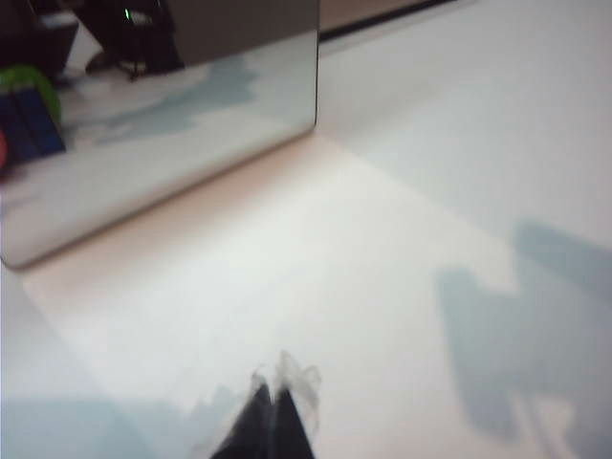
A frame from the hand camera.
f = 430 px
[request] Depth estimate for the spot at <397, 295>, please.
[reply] ~0.230 m.
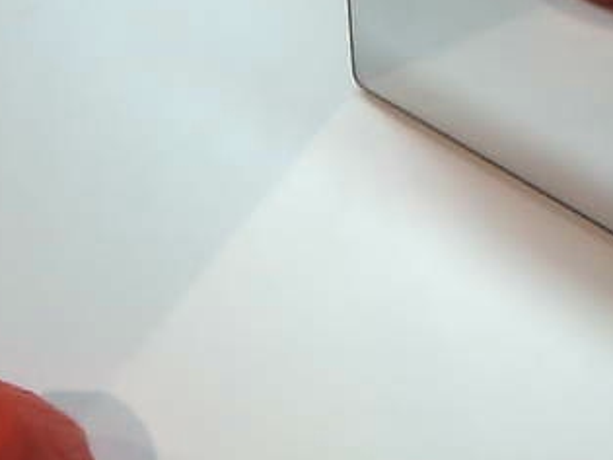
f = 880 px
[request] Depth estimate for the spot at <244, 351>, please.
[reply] ~0.319 m.
